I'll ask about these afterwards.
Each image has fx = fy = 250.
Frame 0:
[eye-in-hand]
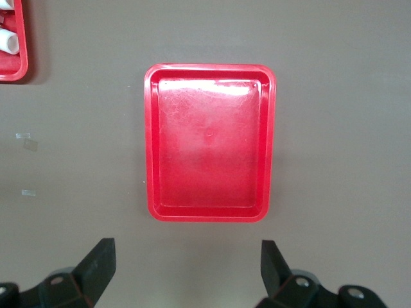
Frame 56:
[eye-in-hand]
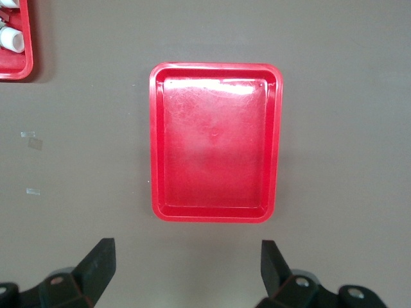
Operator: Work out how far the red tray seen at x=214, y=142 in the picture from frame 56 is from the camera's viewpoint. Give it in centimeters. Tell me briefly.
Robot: It's about 54.0 cm away.
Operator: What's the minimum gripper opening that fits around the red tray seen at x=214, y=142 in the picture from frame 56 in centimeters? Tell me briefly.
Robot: It measures about 26.5 cm.
